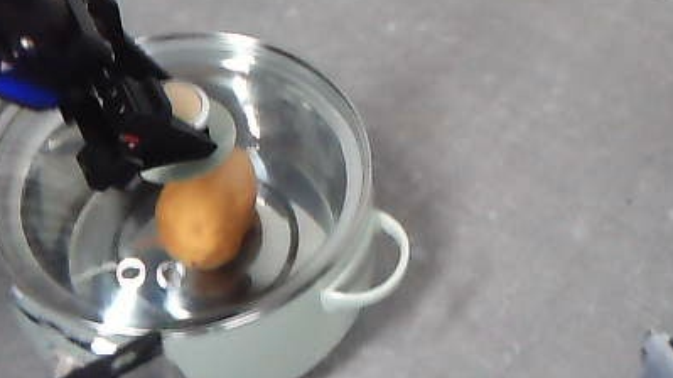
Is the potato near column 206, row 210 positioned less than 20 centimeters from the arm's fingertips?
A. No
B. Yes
A
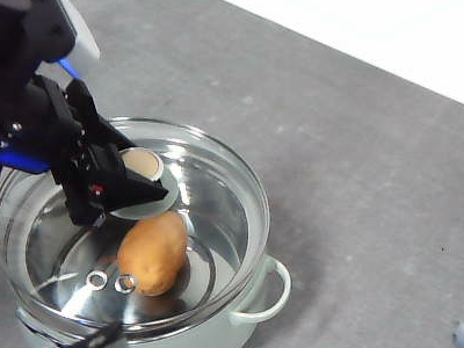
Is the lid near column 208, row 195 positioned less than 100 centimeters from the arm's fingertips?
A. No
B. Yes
B
